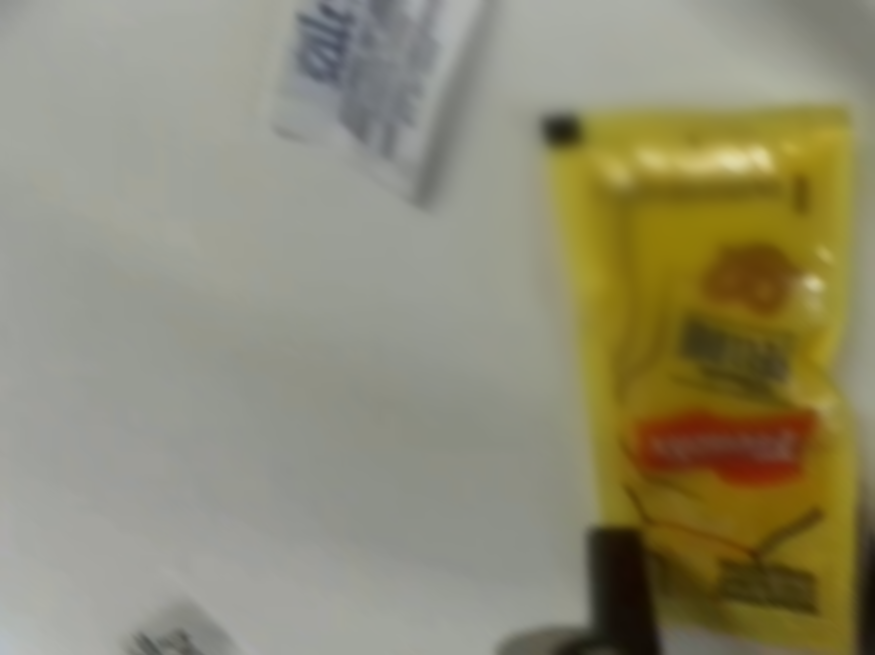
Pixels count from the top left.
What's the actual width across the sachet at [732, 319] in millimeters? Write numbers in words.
thirty-four millimetres
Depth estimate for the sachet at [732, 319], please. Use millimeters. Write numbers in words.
one hundred fifty-two millimetres
